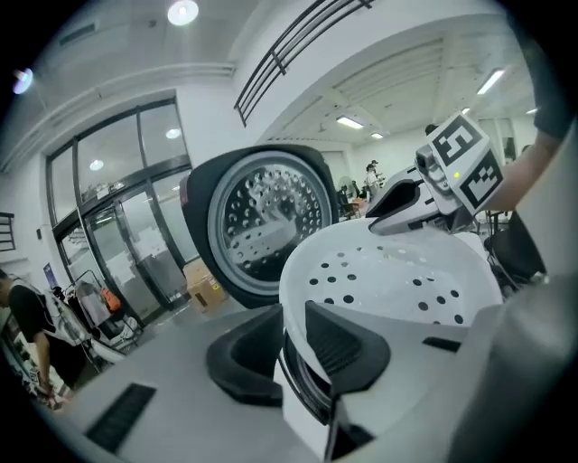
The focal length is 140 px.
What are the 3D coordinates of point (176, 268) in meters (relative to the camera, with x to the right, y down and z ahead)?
(-2.264, 0.674, 2.180)

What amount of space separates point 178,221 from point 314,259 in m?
3.049

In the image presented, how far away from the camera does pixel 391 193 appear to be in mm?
178

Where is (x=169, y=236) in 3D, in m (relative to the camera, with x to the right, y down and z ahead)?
(-2.344, 0.047, 2.104)

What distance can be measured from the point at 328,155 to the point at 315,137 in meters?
1.096

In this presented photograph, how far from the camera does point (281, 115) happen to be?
167.4cm

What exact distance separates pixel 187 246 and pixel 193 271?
2.106 ft

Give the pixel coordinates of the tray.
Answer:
[398, 281]

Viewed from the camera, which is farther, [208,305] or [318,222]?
[208,305]

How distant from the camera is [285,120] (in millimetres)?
1867

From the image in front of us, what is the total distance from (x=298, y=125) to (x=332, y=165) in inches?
97.35

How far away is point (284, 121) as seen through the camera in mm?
1885

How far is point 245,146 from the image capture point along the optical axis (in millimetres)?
2625

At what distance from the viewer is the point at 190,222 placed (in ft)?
0.430

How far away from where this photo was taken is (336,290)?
0.145 metres

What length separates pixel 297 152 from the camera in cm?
20.7

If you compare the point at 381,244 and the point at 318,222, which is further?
the point at 318,222

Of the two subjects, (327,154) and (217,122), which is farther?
(327,154)
